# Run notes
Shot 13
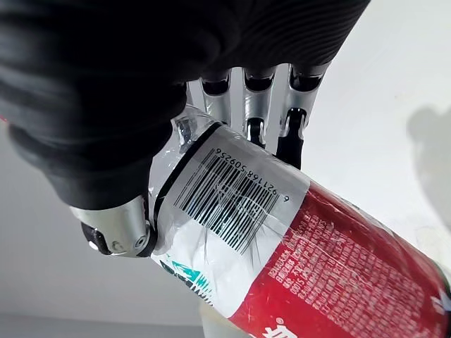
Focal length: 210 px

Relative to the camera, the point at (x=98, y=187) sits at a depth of 6 cm.
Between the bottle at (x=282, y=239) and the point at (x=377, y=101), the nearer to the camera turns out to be the bottle at (x=282, y=239).
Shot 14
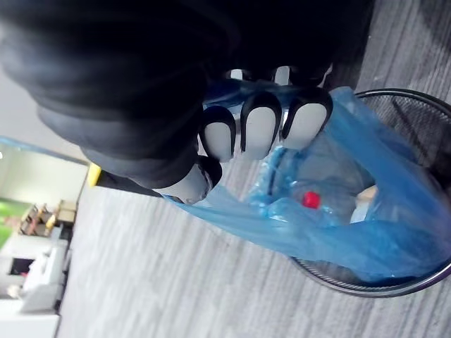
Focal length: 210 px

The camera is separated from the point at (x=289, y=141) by 11 cm.
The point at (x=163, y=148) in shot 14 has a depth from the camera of 6 cm.
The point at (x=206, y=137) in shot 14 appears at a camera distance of 9 cm.
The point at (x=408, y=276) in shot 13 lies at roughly 7 cm from the camera.
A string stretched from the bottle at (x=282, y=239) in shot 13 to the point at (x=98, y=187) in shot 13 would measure 6 cm.
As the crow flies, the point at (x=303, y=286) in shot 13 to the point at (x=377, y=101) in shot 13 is 23 cm.
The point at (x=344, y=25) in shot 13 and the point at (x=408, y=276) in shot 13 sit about 9 cm from each other.
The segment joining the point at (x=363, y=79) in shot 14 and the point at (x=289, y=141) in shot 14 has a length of 54 cm.
